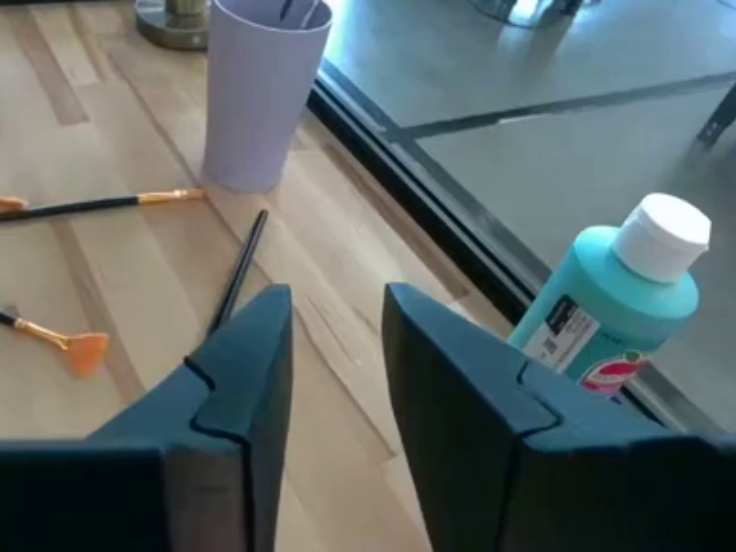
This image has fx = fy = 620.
1. If the picture were rotated 270 degrees clockwise, would the thin brush located at (82, 346) appear above or below the blue bottle located at (617, 301)?
Below.
2. To drag the thin brush located at (82, 346) toward the centre of the photo, which way should it be pulled, left or right?
Right.
3. Which way, right or left, should the view swing so the shot moves off the lilac cup located at (263, 53) and onto the blue bottle located at (617, 301)?
Right.
4. Discarding the one that sits higher in the picture, which of the blue bottle located at (617, 301) or the lilac cup located at (263, 53) is kept?
The blue bottle.
5. In the OpenGL convention, where the camera looks down the negative z axis, which object has the more negative z value, the blue bottle located at (617, 301) or the lilac cup located at (263, 53)?
The lilac cup.
6. Does the lilac cup located at (263, 53) fail to be nearer the camera than the blue bottle located at (617, 301)?
Yes.
